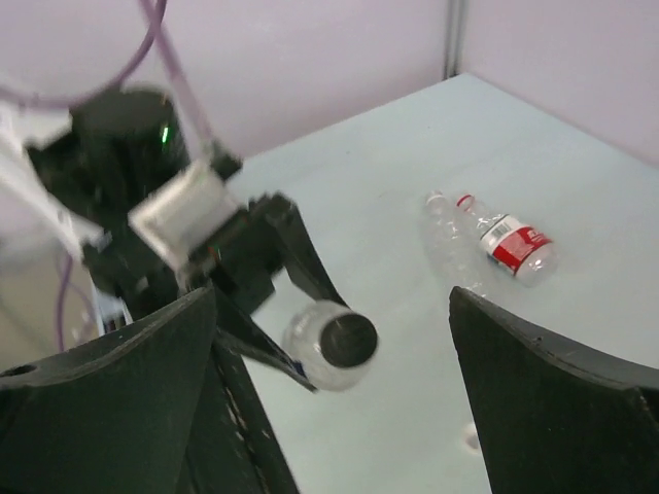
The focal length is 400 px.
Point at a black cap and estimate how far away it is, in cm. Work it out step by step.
Position in the image: (348, 339)
Edges: (323, 356), (373, 326)
Apparent size = sqrt((373 - 323)^2 + (356 - 326)^2) = 58 px
Actual size: about 3.2 cm
Distance from the camera = focal length * actual size / apparent size = 400 * 3.2 / 58 = 22.1 cm
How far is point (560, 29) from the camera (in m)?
0.68
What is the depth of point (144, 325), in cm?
10.3
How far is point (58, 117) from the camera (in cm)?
33.4
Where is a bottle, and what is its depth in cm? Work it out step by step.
Position in the image: (520, 249)
Edges: (459, 198), (550, 272)
Apparent size = sqrt((550 - 459)^2 + (272 - 198)^2) = 117 px
Actual size: about 15.7 cm
Distance from the camera = focal length * actual size / apparent size = 400 * 15.7 / 117 = 53.7 cm
